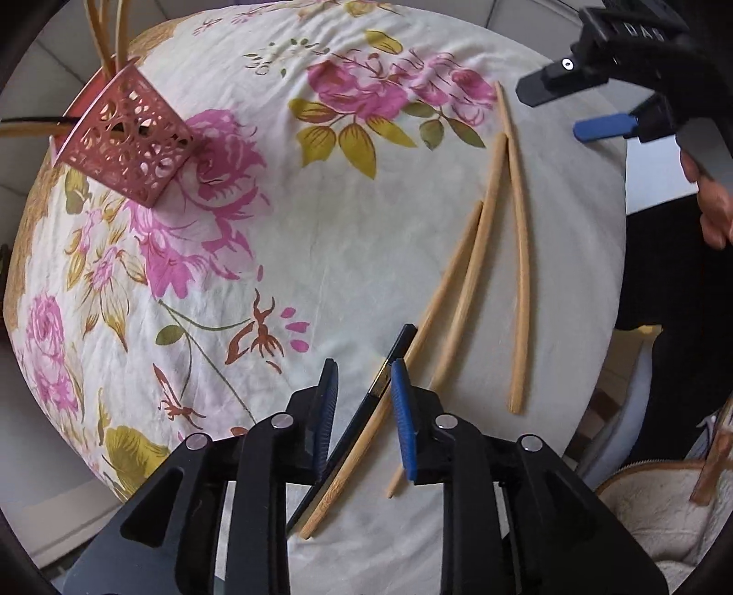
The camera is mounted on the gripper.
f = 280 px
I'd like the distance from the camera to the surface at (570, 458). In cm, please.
approximately 13.5 centimeters

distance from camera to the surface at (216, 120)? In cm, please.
approximately 16.9 centimeters

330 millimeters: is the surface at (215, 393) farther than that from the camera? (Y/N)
N

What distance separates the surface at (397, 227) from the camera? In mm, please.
approximately 155 millimeters

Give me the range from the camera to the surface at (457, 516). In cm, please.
approximately 4.2 centimeters

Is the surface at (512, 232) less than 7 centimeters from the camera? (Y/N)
N

